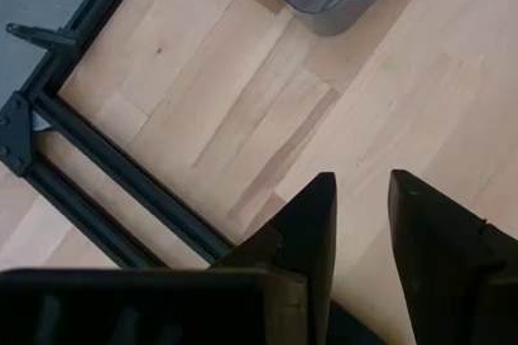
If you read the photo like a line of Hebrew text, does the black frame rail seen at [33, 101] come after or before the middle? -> After.
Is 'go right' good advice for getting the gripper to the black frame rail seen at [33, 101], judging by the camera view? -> No.
